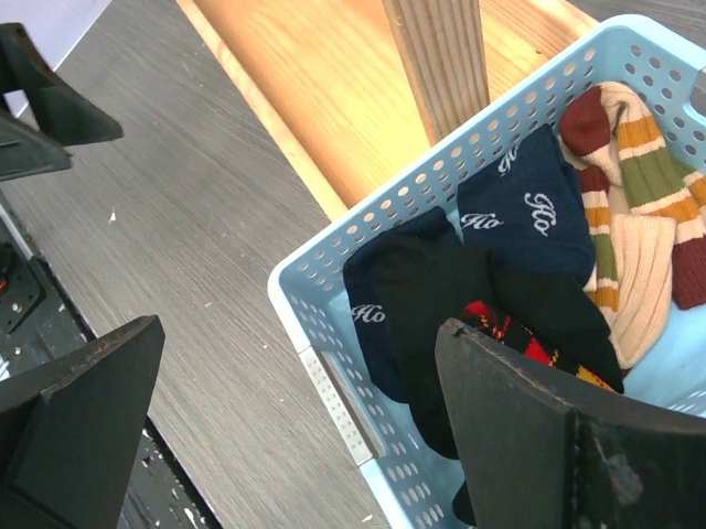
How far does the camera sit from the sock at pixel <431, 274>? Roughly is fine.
It's about 338 mm away.
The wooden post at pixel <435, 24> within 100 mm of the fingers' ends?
no
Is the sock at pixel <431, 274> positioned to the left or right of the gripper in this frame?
Right, no doubt.
